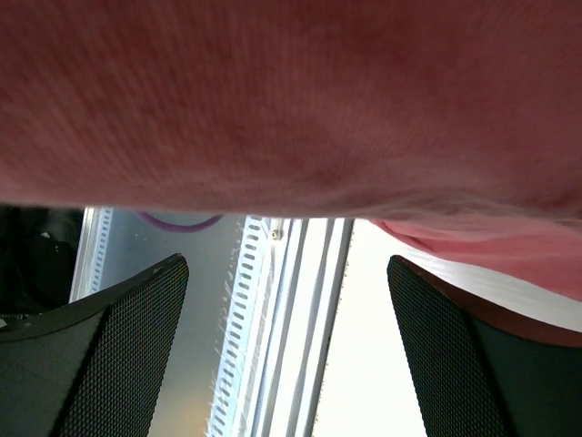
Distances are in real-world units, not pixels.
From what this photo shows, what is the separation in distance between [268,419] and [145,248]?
1.029 ft

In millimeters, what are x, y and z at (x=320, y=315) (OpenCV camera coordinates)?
(26, 89, 327)

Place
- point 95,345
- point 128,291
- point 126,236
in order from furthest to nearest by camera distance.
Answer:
point 126,236
point 128,291
point 95,345

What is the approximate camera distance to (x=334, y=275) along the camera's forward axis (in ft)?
1.058

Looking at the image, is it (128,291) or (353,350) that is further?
(353,350)

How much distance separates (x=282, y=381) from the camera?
0.347m

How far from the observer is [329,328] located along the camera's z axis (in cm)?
32.0

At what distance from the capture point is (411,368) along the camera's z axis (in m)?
0.121

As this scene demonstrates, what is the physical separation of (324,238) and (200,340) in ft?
0.713

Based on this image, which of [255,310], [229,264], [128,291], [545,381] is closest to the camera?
[545,381]

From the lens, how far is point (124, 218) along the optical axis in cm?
59.5

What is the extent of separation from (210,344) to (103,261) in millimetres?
326

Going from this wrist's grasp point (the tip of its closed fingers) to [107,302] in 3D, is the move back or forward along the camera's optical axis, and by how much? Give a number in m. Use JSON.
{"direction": "back", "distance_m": 0.057}

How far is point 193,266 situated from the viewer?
459 millimetres

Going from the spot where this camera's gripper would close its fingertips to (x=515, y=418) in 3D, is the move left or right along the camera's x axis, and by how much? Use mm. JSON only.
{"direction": "right", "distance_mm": 46}

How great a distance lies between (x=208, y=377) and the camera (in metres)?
0.417

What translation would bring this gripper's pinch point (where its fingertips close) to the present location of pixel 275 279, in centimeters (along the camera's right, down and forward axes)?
(-1.5, 4.5, 21.7)

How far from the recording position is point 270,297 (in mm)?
368

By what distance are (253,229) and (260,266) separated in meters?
0.041

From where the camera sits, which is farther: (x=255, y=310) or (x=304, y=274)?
(x=255, y=310)

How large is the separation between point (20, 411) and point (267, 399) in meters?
0.330

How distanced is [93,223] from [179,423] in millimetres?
413

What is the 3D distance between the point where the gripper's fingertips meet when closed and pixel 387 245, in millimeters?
165

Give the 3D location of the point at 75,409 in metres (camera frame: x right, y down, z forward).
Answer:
(-0.045, 0.040, 0.073)

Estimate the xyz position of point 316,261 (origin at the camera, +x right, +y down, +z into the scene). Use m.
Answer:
(0.023, 0.041, 0.336)

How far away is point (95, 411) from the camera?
8.1cm

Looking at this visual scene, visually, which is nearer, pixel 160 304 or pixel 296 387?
pixel 160 304
